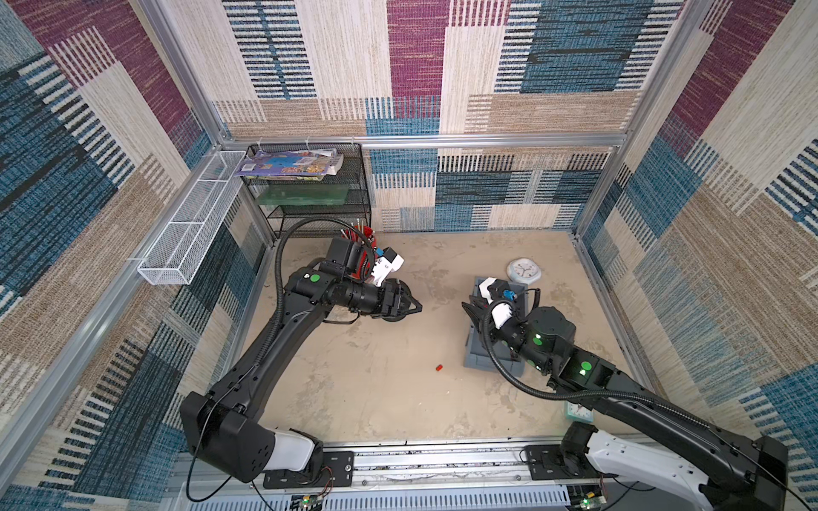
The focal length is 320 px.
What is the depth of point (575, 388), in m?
0.517
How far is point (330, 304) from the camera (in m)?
0.536
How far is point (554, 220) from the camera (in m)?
1.246
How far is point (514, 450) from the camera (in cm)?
79.0
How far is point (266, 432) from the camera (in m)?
0.477
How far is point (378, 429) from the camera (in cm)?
80.1
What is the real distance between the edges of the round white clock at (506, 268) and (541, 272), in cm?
11.6
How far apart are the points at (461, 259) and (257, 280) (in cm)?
73.8
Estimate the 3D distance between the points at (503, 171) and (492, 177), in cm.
3.9
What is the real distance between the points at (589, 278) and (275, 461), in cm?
106.5
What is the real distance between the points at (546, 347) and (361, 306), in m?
0.339
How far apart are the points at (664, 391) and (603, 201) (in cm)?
61.9
